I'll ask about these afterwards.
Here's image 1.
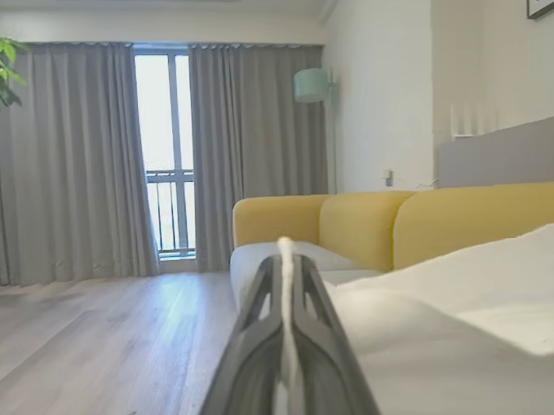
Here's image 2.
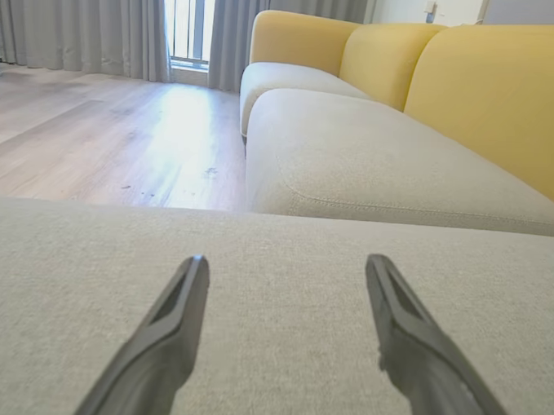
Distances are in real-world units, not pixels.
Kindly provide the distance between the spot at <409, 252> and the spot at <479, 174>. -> 0.48 meters
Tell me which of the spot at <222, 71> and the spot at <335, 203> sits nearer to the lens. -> the spot at <335, 203>
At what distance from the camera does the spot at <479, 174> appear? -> 0.77 meters
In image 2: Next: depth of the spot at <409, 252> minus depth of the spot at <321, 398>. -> 0.17 meters
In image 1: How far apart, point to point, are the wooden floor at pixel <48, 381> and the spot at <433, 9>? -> 2.29 meters
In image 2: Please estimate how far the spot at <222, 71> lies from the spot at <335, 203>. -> 3.19 meters
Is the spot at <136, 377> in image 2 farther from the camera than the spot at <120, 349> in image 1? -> no
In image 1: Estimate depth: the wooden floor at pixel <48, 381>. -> 1.48 meters
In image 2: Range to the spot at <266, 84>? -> 1.74 meters
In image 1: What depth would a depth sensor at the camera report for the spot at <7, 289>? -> 3.14 meters
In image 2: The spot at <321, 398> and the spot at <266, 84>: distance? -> 1.66 meters
